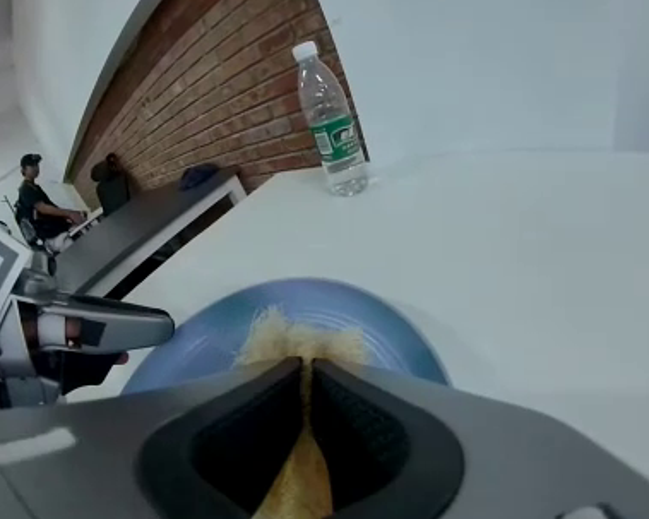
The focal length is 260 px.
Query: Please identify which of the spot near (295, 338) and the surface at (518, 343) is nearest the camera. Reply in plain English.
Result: The spot near (295, 338) is closer.
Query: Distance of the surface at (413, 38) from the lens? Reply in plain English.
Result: It's 29.3cm away.
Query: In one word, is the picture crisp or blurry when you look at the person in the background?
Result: Blurry
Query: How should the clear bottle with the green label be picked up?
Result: Grip it gently around the middle and keep it upright so the thin plastic isn't crushed.
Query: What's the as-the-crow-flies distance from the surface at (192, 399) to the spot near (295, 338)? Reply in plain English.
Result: Close to 6.7cm.
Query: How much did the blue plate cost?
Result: Can't tell from the photo.
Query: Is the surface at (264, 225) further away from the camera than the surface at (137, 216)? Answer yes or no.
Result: No.
